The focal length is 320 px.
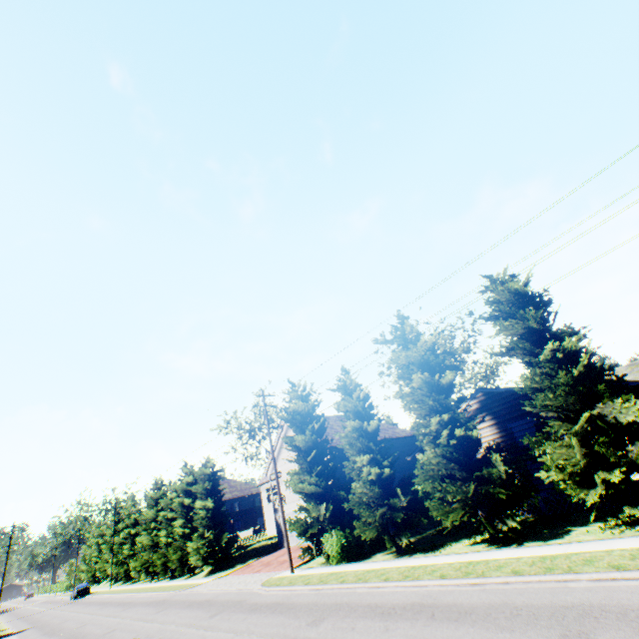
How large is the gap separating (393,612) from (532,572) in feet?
14.1

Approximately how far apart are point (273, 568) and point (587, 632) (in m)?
23.3

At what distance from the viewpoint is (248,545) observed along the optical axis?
1406 inches

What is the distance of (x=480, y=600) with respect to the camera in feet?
29.1

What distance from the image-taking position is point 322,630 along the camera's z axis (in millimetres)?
9906

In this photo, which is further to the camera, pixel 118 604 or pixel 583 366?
pixel 118 604

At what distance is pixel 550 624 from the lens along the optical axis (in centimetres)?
680

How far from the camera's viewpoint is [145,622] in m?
18.2

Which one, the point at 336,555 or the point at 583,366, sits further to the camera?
the point at 336,555

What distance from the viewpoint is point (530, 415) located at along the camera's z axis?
55.4 ft

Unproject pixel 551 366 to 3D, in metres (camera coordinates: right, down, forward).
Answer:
(9.28, 1.90, 12.77)

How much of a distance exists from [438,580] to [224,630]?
28.7ft

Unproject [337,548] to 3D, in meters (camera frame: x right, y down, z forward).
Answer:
(1.07, 13.25, 18.47)

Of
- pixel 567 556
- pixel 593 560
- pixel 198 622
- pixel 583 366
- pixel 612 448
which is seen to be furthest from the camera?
pixel 198 622

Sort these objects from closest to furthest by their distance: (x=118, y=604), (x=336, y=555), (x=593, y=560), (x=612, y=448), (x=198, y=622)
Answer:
(x=593, y=560) < (x=612, y=448) < (x=198, y=622) < (x=336, y=555) < (x=118, y=604)

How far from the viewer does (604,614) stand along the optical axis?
661 centimetres

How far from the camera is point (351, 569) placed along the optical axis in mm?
16266

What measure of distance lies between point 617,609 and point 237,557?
3426 cm

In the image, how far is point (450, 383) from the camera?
54.2ft

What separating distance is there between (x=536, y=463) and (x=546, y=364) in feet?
23.4

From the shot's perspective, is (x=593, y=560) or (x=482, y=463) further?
(x=482, y=463)

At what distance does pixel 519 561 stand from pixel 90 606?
1728 inches

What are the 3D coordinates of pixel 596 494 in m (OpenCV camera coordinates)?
(9.41, 5.95, 10.85)
